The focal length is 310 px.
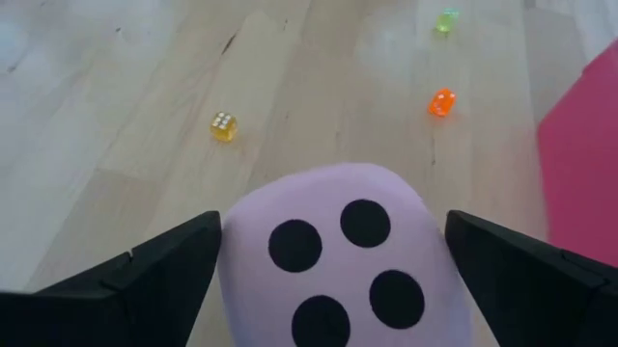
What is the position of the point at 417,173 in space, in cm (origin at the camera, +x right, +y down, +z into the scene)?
(7.4, 0.0, 20.8)

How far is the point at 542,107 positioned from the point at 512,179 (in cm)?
7.5

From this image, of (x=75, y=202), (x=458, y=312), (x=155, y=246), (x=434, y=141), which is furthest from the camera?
(x=434, y=141)

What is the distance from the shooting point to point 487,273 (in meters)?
0.086

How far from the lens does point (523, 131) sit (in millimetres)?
227

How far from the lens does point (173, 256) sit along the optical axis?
7.6 centimetres

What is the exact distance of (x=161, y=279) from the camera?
7.2cm

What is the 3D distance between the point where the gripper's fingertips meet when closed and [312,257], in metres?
0.014

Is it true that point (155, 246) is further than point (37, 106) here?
No

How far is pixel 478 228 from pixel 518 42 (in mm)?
256

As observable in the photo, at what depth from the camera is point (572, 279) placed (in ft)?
0.202

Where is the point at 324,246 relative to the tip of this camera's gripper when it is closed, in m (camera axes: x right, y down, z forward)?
(-0.004, 0.008, 0.003)

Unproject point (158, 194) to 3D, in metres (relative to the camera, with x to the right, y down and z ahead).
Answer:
(-0.091, 0.013, 0.192)

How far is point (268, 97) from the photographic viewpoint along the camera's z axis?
0.746 ft

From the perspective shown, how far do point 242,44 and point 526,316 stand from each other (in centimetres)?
24.4

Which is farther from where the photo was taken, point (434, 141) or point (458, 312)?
point (434, 141)

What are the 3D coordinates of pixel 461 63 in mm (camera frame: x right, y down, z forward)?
(125, -89, 253)

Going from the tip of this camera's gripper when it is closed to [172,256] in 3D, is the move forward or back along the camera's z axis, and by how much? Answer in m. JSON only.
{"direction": "back", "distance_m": 0.034}

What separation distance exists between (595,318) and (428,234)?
0.053 meters

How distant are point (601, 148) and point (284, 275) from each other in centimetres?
18.0

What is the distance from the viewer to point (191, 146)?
20.7 cm

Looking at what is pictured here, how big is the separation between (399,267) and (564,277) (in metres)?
0.050

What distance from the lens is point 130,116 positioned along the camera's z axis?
0.215m

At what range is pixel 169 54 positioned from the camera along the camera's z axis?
240 mm

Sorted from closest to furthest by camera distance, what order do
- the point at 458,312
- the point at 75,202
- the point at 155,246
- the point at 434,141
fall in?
the point at 155,246
the point at 458,312
the point at 75,202
the point at 434,141

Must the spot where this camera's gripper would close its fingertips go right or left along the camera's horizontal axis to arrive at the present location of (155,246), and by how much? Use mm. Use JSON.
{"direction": "left", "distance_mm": 48}

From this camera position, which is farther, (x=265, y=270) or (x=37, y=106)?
(x=37, y=106)
